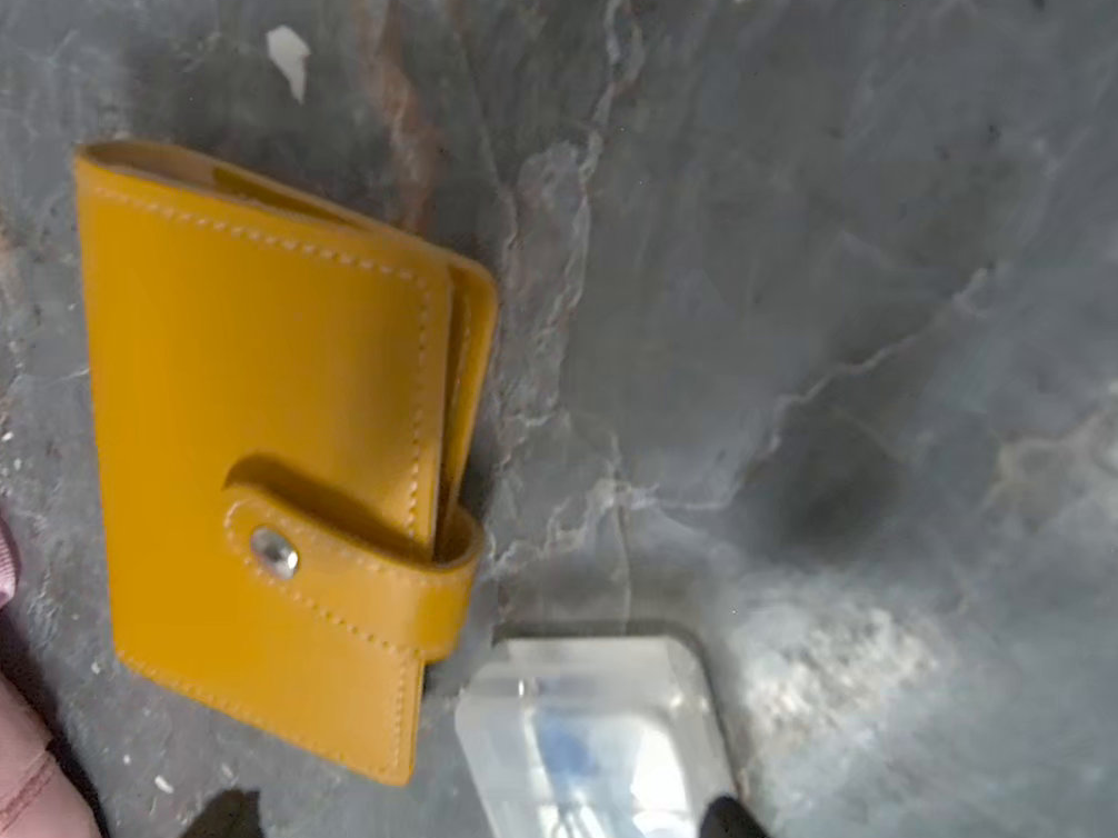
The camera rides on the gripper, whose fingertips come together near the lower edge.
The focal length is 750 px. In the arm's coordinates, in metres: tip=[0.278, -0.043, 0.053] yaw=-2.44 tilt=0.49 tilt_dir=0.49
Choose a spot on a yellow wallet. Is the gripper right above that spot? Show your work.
Yellow wallet: at (267, 449)
Where the gripper would land: (588, 626)
Offset right in the picture: about -0.050 m
Offset up in the picture: about 0.031 m
Picture right, in the arm's axes = (cos(yaw), sin(yaw)) = (cos(-2.44), sin(-2.44)) = (-0.764, -0.645)
Picture up, in the arm's axes = (-sin(yaw), cos(yaw)) = (0.645, -0.764)
Move = offset right * picture right + offset up * picture up = -0.050 * (-0.764, -0.645) + 0.031 * (0.645, -0.764) = (0.058, 0.009) m
Target = tip + move = (0.278, -0.043) + (0.058, 0.009) = (0.336, -0.034) m
Length of the move = sqrt(0.058^2 + 0.009^2) = 0.059 m
Lined up (within 0.02 m)? 0.059 >= 0.02, so no
